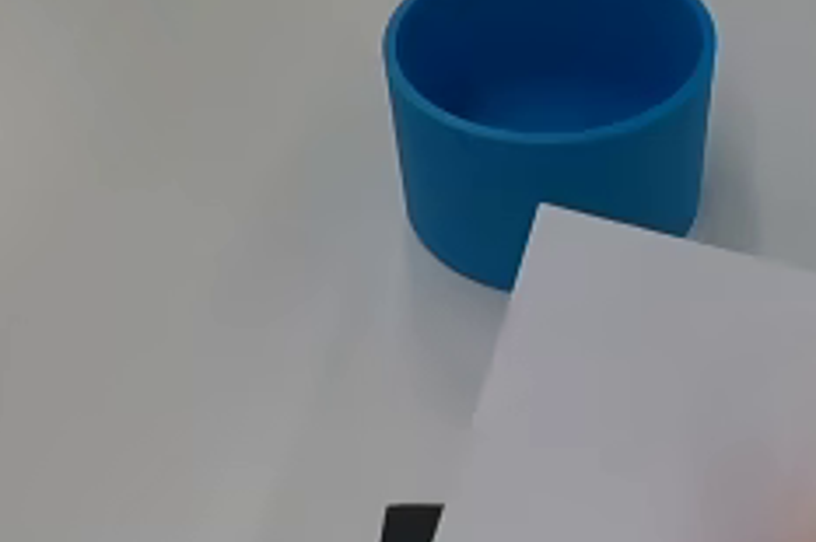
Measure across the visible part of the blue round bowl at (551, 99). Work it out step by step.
Actual span ~ 15.1 cm
Edge pixels: (398, 135), (710, 91)
Span in pixels = sqrt((710 - 398)**2 + (135 - 91)**2) = 315 px
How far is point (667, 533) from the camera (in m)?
0.298
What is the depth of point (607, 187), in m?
0.495
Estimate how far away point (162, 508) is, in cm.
45.5
